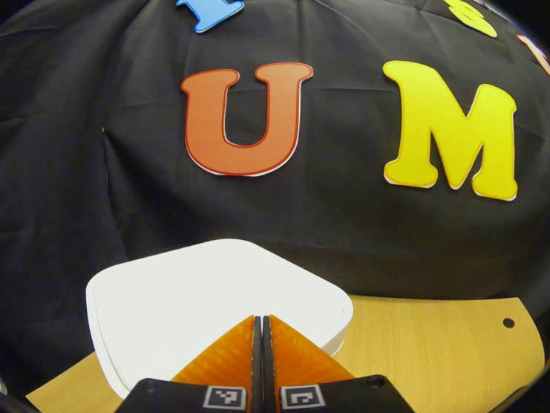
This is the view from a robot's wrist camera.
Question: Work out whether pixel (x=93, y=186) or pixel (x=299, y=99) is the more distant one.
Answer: Pixel (x=93, y=186).

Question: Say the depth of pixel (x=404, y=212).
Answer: 40.9 cm.

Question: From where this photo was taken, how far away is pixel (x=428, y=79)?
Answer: 33.5 cm.

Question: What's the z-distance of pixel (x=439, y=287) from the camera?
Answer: 45.4 cm.

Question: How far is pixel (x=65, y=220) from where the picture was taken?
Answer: 45.8 cm.

